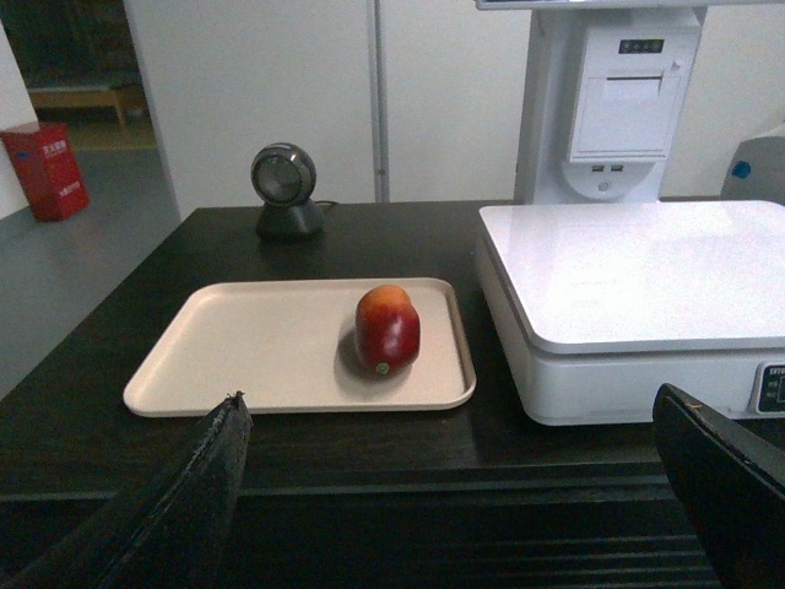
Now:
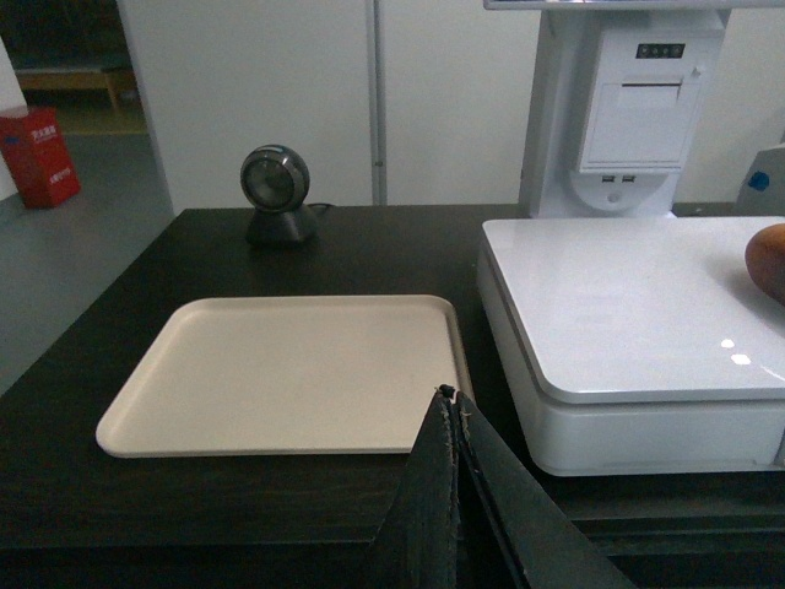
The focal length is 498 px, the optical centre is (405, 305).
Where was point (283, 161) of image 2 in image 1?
[292, 157]
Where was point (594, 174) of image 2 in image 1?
[584, 164]
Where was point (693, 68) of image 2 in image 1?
[673, 61]
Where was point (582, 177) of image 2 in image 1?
[572, 167]
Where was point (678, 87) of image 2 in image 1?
[660, 80]
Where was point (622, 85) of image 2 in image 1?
[607, 79]
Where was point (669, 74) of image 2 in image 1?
[650, 68]
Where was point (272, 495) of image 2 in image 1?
[287, 447]
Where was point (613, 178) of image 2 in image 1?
[602, 168]
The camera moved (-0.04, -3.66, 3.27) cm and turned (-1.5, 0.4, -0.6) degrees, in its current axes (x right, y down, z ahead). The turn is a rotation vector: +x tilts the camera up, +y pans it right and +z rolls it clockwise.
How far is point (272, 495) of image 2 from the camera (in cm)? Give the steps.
In image 1: (287, 447)
Lens distortion: small
Corrected for the turn = (287, 447) rotated by (1.5, -0.4, 0.6) degrees = (283, 432)
Disparity in y = 432 - 495 = -63 px
Pixels from centre = 432 - 305 = 127 px
Depth = (focal length × move down - pixels from centre × move ahead) / disparity = (498 × (-3.66) - 127 × 3.27) / (-63) = (-1822.68 - 415.29) / (-63) = -2237.97 / (-63) = 35.5 cm
